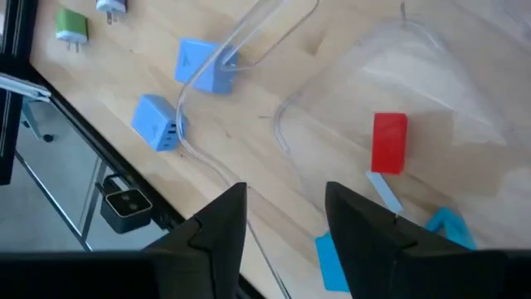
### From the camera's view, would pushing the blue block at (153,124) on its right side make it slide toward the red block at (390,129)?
No.

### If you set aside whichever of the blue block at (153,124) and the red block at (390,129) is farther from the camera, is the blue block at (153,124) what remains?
No.

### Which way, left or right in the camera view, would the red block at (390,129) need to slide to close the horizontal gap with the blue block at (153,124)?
Left.

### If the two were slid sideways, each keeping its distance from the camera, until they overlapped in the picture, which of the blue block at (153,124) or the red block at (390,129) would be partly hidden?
The blue block.

